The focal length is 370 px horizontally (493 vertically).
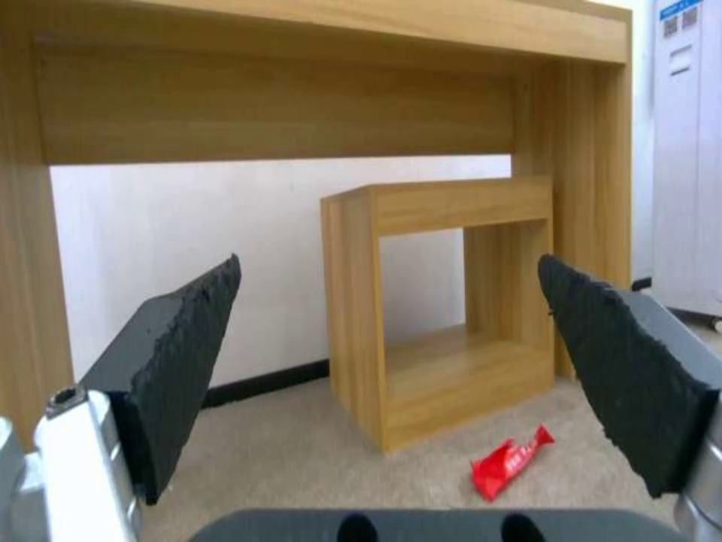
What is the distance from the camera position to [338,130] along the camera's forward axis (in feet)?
3.27

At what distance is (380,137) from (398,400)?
1.805ft

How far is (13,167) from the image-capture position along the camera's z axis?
595 mm

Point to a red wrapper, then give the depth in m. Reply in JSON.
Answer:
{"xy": [511, 470], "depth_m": 0.729}

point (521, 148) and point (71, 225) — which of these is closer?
point (71, 225)

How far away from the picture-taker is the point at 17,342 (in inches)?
21.98

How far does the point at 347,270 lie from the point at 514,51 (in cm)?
54.3

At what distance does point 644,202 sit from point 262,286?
2.10 meters

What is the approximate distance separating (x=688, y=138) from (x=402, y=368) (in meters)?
1.36

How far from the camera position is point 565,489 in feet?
2.31

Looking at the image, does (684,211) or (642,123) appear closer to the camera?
(684,211)

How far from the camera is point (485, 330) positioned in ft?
4.25

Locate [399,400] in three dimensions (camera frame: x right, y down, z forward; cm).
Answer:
(9.0, 23.5, 89.2)

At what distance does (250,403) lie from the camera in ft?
3.84

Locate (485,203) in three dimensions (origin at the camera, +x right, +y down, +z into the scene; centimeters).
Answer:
(31.8, -13.3, 94.8)

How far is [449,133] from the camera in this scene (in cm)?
114.4

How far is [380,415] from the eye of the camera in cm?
85.5

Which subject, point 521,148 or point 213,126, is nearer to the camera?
point 213,126
